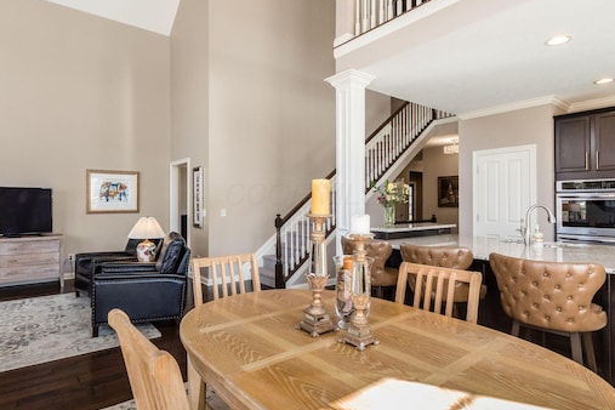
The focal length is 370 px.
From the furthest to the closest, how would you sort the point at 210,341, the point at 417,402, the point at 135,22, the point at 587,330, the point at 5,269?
1. the point at 135,22
2. the point at 5,269
3. the point at 587,330
4. the point at 210,341
5. the point at 417,402

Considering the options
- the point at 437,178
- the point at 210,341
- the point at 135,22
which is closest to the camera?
the point at 210,341

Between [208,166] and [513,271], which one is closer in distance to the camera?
[513,271]

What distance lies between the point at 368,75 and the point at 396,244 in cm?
179

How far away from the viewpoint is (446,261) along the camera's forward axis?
2.78 meters

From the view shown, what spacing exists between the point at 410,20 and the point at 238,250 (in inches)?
169

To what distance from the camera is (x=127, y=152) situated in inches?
269

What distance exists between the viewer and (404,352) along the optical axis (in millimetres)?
1338

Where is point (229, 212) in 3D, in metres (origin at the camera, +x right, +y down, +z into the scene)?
(-1.27, 0.12, 6.05)

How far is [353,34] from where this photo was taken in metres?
3.88

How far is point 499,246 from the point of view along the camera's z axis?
3.39m

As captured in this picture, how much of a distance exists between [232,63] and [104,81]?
7.91ft

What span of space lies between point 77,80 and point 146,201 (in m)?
2.38

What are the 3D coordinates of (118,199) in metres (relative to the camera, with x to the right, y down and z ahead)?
(-3.46, -0.11, 6.75)

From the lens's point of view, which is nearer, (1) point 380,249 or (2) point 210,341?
(2) point 210,341

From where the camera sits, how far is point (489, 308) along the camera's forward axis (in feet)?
10.3

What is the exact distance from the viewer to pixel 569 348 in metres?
3.01

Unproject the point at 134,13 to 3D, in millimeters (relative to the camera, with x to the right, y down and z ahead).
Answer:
(-3186, -3509, 6671)

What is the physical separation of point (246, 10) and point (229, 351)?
20.7 feet

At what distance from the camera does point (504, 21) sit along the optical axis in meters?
2.78

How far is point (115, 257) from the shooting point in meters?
5.14

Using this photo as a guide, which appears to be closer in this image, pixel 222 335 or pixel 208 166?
pixel 222 335

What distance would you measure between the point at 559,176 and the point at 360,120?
9.22 feet
